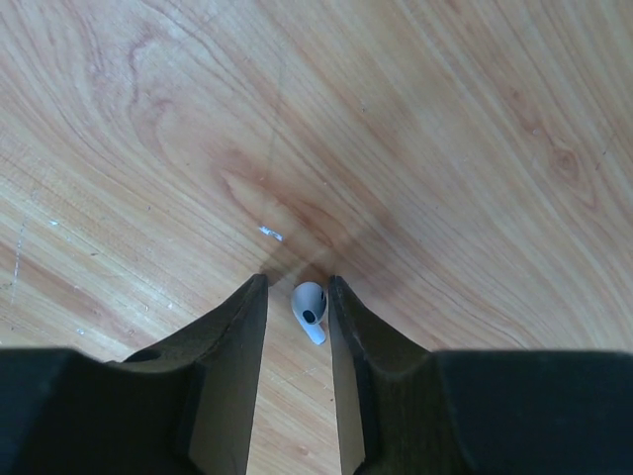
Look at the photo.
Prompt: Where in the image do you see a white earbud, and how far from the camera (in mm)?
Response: 310,311, 153 mm

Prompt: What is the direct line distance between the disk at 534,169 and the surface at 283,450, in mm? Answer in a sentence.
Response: The camera can't see the disk from here.

